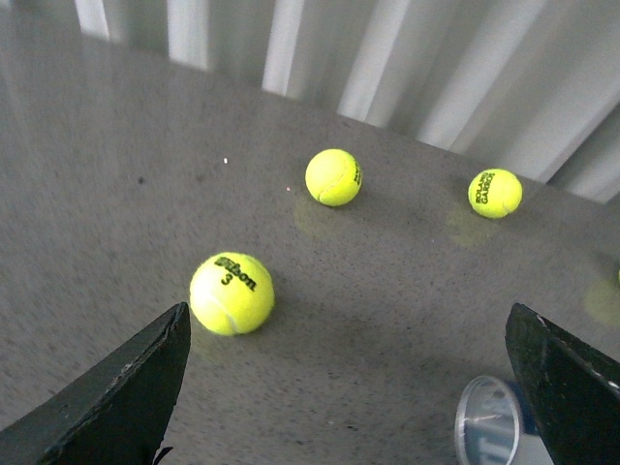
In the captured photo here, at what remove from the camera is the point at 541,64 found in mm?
547

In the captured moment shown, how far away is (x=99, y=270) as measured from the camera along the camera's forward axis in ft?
1.11

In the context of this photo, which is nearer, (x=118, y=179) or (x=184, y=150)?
(x=118, y=179)

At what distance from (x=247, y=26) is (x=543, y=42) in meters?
0.43

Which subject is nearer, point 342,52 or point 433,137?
point 342,52

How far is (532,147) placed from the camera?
64.8 cm

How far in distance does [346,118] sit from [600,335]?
466 mm

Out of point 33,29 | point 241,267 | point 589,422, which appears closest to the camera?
point 589,422

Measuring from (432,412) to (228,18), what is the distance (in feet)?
1.96

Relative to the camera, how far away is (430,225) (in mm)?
520

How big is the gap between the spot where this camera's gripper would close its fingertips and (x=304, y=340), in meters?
0.26

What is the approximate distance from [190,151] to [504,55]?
1.470ft

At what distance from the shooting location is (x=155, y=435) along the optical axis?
0.08m

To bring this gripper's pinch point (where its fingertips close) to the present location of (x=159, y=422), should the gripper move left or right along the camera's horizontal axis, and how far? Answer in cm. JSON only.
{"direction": "left", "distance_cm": 4.2}

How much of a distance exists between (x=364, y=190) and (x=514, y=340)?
43.7cm

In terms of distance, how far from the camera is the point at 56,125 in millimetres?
433

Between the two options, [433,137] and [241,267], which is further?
[433,137]

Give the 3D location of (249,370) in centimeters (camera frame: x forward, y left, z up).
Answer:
(32.1, 5.0, -11.0)

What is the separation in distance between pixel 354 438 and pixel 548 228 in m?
0.49

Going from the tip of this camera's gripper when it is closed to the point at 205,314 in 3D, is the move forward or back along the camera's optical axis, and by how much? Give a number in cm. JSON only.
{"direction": "forward", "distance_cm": 19.3}

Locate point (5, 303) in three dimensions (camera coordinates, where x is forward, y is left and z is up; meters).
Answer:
(0.298, 0.237, -0.051)

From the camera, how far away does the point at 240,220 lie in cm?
42.3

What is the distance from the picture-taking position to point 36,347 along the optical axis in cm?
28.6

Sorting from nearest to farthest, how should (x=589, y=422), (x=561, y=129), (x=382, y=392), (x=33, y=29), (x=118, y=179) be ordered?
(x=589, y=422)
(x=382, y=392)
(x=118, y=179)
(x=33, y=29)
(x=561, y=129)

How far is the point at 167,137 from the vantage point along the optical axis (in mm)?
475

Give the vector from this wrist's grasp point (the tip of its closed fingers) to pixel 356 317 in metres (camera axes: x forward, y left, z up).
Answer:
(0.285, -0.037, -0.058)

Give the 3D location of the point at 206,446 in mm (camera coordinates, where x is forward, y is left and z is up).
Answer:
(277, 74, -150)
